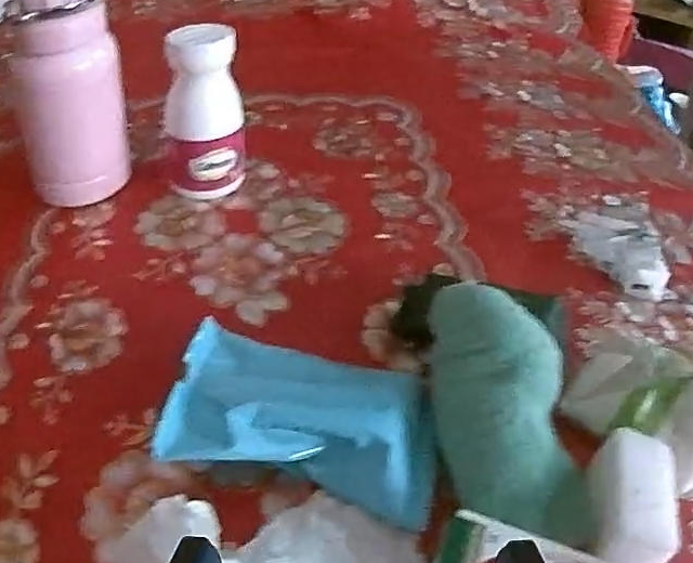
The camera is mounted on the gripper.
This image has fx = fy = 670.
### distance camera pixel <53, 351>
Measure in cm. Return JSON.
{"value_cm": 31.7}

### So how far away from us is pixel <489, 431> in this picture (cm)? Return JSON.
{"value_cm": 25.6}

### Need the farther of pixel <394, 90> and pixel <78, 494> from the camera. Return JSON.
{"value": "pixel <394, 90>"}

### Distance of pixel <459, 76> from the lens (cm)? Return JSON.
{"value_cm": 61.1}

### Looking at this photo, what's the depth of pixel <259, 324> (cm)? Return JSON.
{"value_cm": 34.1}

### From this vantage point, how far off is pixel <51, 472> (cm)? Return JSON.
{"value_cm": 26.4}

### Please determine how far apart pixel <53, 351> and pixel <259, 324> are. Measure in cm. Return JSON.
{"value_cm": 10.8}

